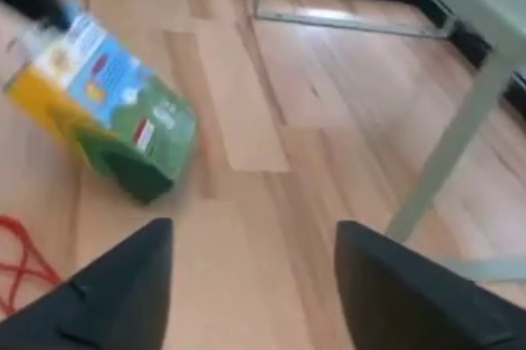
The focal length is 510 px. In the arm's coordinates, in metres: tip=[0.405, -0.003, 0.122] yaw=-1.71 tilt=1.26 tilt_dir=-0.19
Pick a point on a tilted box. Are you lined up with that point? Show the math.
Tilted box: pixel (105, 101)
Going straight down, the gripper lands: below the picture
Gap right in the picture ≈ -0.056 m
Gap up in the picture ≈ 0.153 m
Picture right, in the arm's axes = (cos(yaw), sin(yaw)) = (cos(-1.71), sin(-1.71)) = (-0.139, -0.990)
Picture up, in the arm's axes = (-sin(yaw), cos(yaw)) = (0.990, -0.139)
Move = gap right × picture right + gap up × picture up = -0.056 × (-0.139, -0.990) + 0.153 × (0.990, -0.139) = (0.159, 0.034) m
New position = tip + move = (0.405, -0.003) + (0.159, 0.034) = (0.564, 0.031) m
Length of the move = √(0.159² + 0.034²) = 0.163 m
Lined up (within 0.02 m)? 0.163 ≥ 0.02, so no
